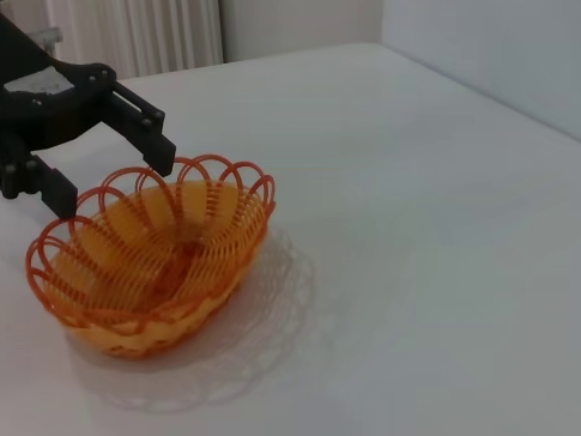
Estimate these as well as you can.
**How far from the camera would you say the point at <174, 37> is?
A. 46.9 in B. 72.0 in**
B. 72.0 in

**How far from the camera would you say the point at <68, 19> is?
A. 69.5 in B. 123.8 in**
A. 69.5 in

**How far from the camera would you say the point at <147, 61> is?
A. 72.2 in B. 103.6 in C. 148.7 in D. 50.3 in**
A. 72.2 in

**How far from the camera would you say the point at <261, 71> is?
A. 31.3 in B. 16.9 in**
A. 31.3 in

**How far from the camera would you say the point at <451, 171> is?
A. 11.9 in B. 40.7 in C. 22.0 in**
C. 22.0 in

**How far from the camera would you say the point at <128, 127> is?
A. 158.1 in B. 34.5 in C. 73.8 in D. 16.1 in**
D. 16.1 in

